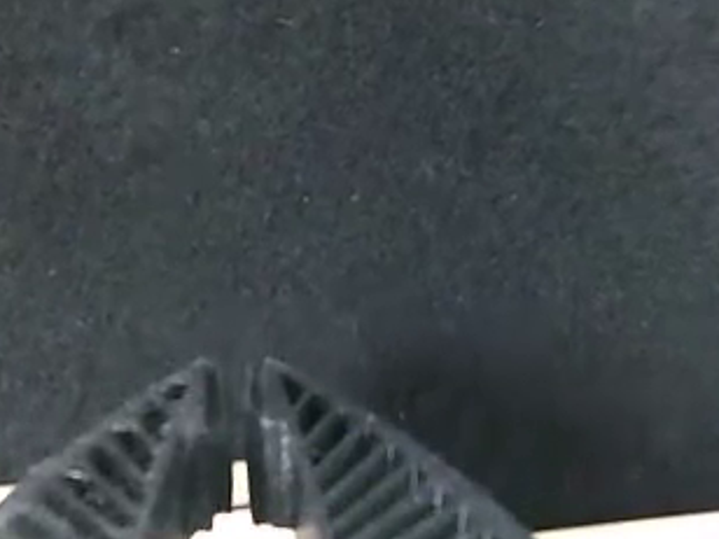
The z-distance from the camera to pixel 59,176 is 160 mm.
Along the camera's viewing axis, pixel 687,124 is 169 mm out.
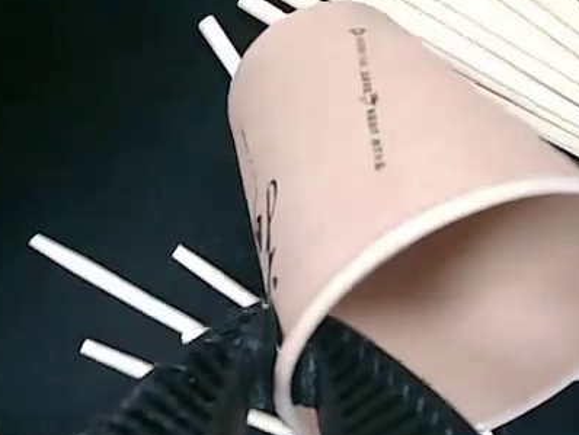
The z-distance from the camera to the chopsticks seen at 476,21 is 214 mm.
Along the camera's viewing axis, pixel 528,349 is 166 mm out.
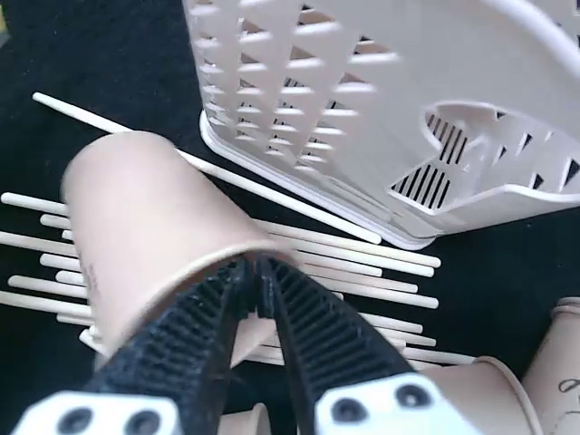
The z-distance from the camera to the basket seen at 271,91 is 142 mm.
Along the camera's viewing axis, pixel 336,342 is 94 mm out.
